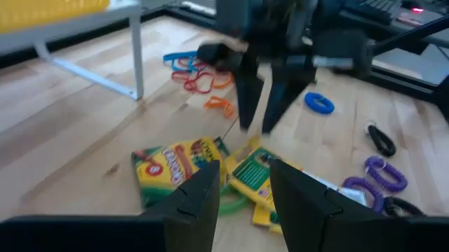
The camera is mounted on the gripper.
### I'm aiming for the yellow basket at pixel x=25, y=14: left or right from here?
Left.

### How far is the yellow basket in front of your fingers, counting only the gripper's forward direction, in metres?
Around 0.099 metres.

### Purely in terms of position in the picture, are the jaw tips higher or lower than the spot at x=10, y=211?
Higher.

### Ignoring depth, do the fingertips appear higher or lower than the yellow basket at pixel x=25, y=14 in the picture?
Lower.

